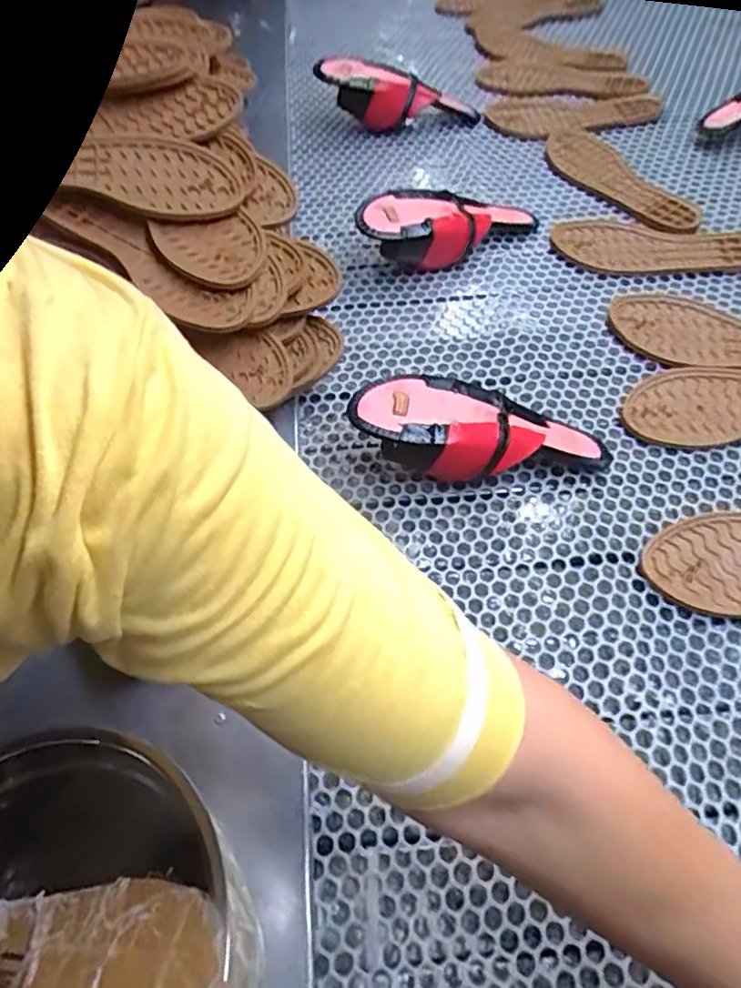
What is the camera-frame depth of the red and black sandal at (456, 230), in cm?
67.5
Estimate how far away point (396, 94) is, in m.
0.765
